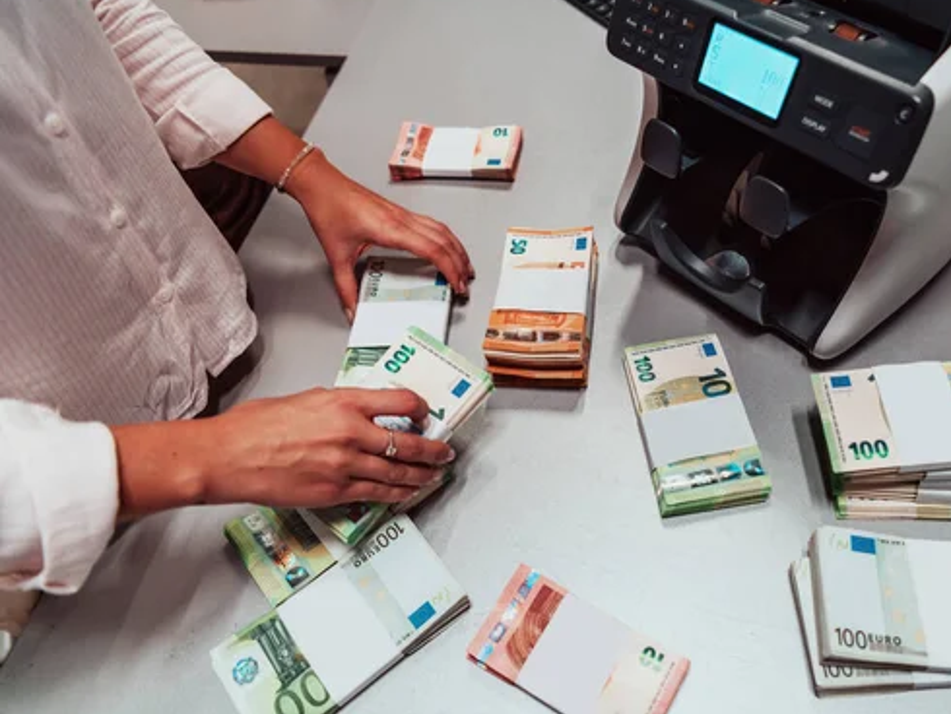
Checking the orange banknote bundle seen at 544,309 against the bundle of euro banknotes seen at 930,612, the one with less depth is the bundle of euro banknotes.
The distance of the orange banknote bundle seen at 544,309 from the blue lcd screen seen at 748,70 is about 8.7 inches.
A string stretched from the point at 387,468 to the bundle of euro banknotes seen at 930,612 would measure 13.4 inches.
